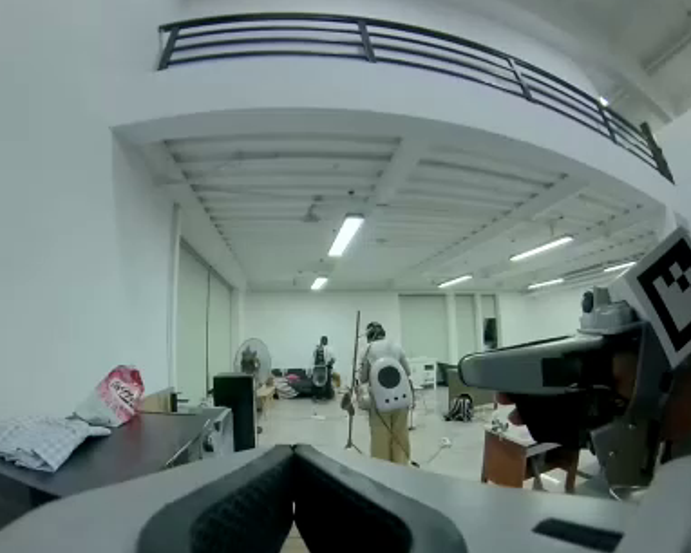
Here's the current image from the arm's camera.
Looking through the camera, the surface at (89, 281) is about 103 centimeters away.
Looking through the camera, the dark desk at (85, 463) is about 32 centimeters away.
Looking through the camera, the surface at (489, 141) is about 180 centimeters away.
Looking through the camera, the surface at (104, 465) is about 34 centimeters away.
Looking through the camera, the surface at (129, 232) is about 146 centimeters away.
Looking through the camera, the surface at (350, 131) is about 171 centimeters away.
